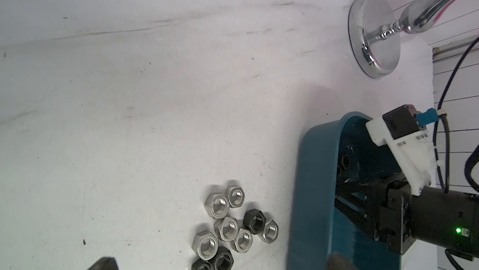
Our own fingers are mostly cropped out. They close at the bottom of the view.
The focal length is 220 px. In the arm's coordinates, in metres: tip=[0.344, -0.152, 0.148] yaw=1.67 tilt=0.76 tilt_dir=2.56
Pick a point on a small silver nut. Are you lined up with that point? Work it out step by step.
Small silver nut: pixel (205, 245)
Going straight down, the gripper lands at: (140, 209)
Error right in the image ~ 0.068 m
Error up in the image ~ -0.041 m
Image right, in the arm's axes = (cos(yaw), sin(yaw)) = (cos(1.67), sin(1.67)) = (-0.099, 0.995)
Image up, in the arm's axes = (-sin(yaw), cos(yaw)) = (-0.995, -0.099)
Move = error right * image right + error up * image up = 0.068 * (-0.099, 0.995) + (-0.041) * (-0.995, -0.099) = (0.034, 0.072) m
New position = tip + move = (0.344, -0.152) + (0.034, 0.072) = (0.378, -0.080) m
Distance to move = sqrt(0.034**2 + 0.072**2) = 0.080 m
Lined up (within 0.02 m)? 0.080 >= 0.02, so no
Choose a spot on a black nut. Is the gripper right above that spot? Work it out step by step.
Black nut: pixel (253, 218)
Going straight down, the gripper lands at: (140, 209)
Error right in the image ~ 0.131 m
Error up in the image ~ -0.021 m
Image right, in the arm's axes = (cos(yaw), sin(yaw)) = (cos(1.67), sin(1.67)) = (-0.099, 0.995)
Image up, in the arm's axes = (-sin(yaw), cos(yaw)) = (-0.995, -0.099)
Move = error right * image right + error up * image up = 0.131 * (-0.099, 0.995) + (-0.021) * (-0.995, -0.099) = (0.008, 0.132) m
New position = tip + move = (0.344, -0.152) + (0.008, 0.132) = (0.352, -0.020) m
Distance to move = sqrt(0.008**2 + 0.132**2) = 0.132 m
Lined up (within 0.02 m)? 0.132 >= 0.02, so no
